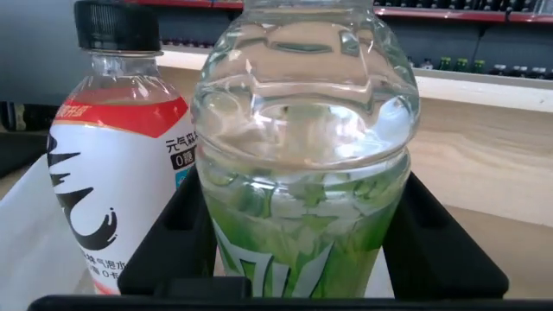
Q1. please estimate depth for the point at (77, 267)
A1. 19.4 cm

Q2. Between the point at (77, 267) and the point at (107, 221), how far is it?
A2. 12.9 cm

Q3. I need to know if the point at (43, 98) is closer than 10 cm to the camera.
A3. No

